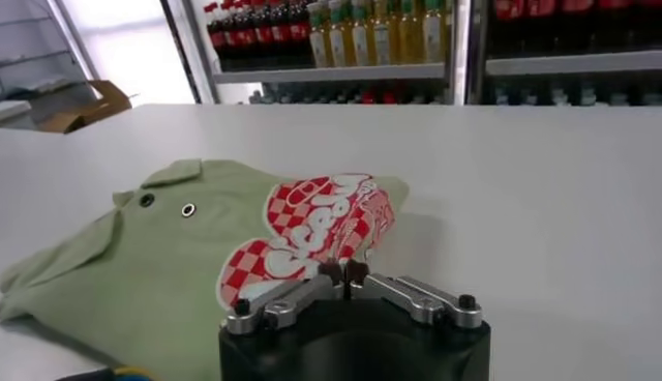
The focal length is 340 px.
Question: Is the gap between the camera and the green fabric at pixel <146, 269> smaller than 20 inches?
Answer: Yes.

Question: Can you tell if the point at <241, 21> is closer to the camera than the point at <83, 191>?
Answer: No.

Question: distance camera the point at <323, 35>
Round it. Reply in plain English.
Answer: Around 43 inches.

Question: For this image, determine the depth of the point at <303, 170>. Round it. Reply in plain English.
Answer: Approximately 16 inches.

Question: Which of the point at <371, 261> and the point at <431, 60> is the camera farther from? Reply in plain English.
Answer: I'd go with the point at <431, 60>.

